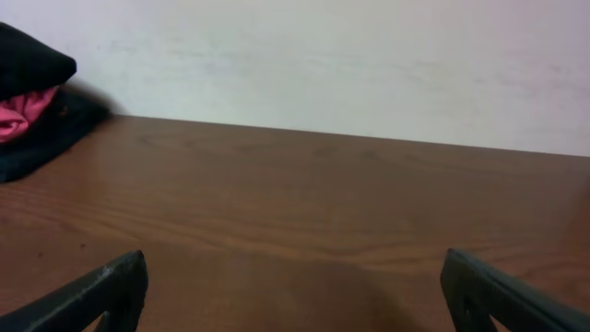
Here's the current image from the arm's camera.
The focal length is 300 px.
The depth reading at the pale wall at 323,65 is 543 mm.
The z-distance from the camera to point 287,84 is 570 mm.
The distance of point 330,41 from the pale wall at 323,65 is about 42 mm.
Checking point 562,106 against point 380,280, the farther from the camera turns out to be point 562,106.
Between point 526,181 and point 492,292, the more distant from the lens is point 526,181.
